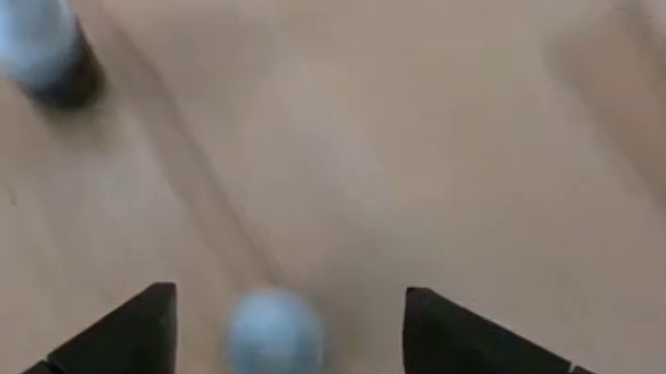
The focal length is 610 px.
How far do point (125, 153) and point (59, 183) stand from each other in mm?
17

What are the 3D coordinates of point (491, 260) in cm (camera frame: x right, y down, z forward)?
(3.6, 1.7, 14.6)

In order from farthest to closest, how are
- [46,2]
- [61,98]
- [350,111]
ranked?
[350,111]
[61,98]
[46,2]

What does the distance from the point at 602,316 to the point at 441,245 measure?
40mm

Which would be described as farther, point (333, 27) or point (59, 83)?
point (333, 27)

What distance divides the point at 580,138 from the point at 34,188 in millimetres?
131

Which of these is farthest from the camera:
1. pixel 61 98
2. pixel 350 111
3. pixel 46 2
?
pixel 350 111

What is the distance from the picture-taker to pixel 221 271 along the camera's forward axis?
135 millimetres

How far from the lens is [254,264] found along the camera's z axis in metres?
0.136

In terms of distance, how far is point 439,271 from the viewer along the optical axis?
5.63 inches

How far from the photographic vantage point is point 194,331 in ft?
0.429

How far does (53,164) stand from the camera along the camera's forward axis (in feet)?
0.442

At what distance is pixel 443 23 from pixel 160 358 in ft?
0.359

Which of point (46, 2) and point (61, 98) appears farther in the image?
point (61, 98)

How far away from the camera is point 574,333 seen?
14.5 centimetres

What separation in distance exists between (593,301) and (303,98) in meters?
0.082

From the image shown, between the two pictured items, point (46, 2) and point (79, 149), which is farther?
point (79, 149)

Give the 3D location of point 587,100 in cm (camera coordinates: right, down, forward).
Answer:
(6.2, -2.1, 16.1)

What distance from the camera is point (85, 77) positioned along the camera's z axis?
12.9 centimetres

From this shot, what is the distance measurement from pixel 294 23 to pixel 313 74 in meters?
0.014

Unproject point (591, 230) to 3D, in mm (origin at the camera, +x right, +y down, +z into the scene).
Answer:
(60, 10, 153)

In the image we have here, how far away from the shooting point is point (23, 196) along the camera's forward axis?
13.2cm

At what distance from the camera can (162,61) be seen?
14.5 cm
